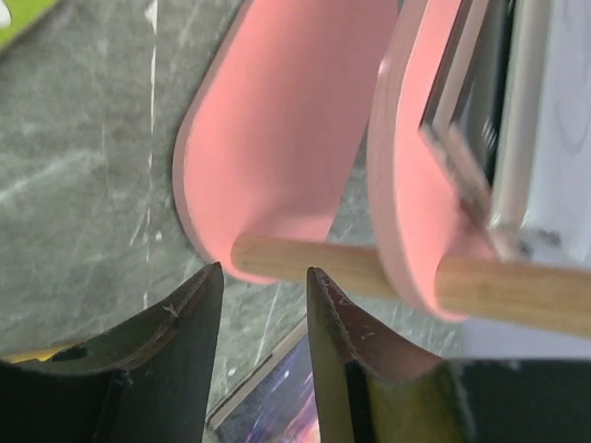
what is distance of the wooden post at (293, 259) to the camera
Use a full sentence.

From where the picture was taken, the wooden post at (293, 259) is about 29.2 cm away.

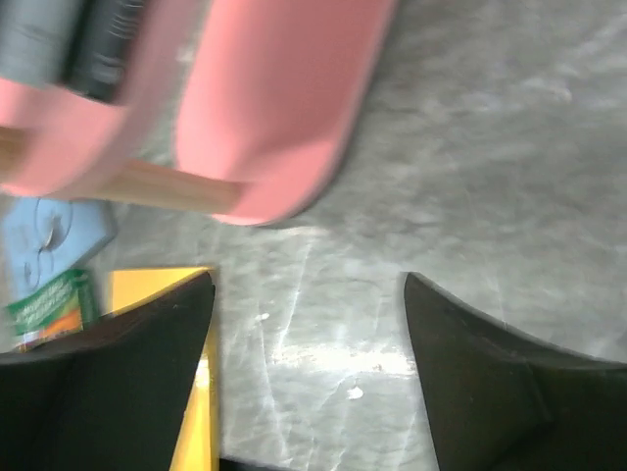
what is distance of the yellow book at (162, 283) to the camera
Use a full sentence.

From where the picture was taken, the yellow book at (162, 283) is about 40.1 cm away.

